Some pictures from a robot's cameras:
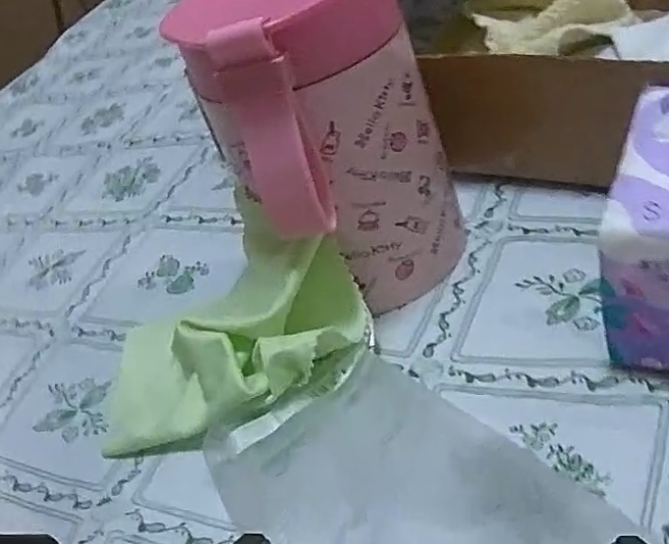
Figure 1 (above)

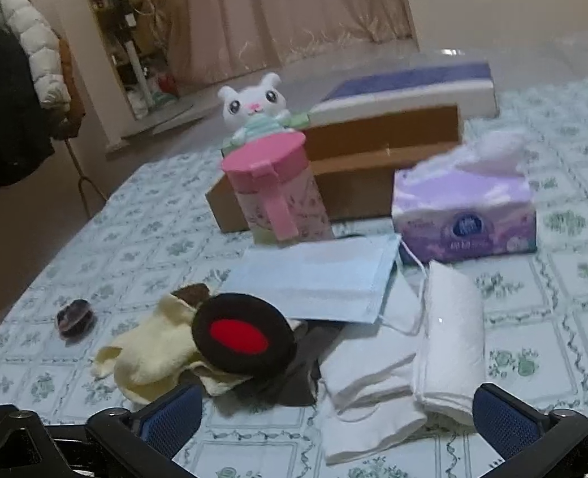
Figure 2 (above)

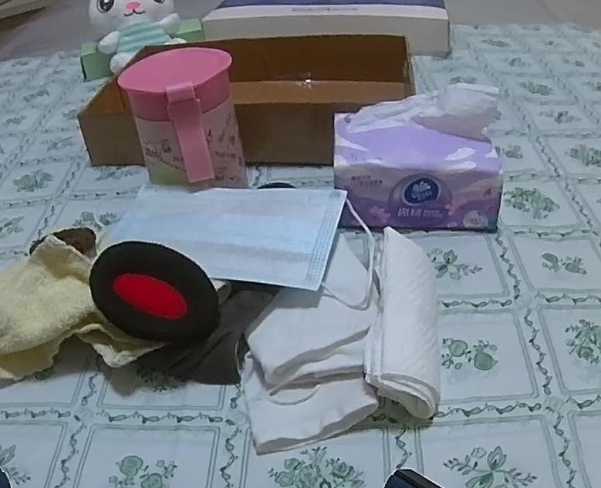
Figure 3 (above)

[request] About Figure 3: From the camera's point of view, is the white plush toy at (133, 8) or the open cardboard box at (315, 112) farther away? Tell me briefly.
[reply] The white plush toy.
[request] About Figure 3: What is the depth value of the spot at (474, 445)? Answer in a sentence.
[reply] It's 313 millimeters away.
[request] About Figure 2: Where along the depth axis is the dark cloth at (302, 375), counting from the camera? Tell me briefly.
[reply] 306 millimeters from the camera.
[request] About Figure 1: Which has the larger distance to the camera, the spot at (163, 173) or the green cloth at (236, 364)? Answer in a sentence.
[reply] The spot at (163, 173) is farther.
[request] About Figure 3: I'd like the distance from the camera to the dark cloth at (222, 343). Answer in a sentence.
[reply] It's roughly 357 millimeters from the lens.
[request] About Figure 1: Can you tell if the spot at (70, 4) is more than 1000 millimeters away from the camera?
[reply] Yes
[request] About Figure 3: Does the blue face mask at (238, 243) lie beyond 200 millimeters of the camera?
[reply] Yes
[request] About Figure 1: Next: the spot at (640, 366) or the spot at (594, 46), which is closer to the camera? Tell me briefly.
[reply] The spot at (640, 366), it seems.
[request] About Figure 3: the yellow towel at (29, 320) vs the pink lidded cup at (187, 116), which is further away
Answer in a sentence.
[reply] It would be the pink lidded cup.
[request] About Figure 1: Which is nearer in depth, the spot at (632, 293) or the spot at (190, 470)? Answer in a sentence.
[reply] I'd say the spot at (632, 293).
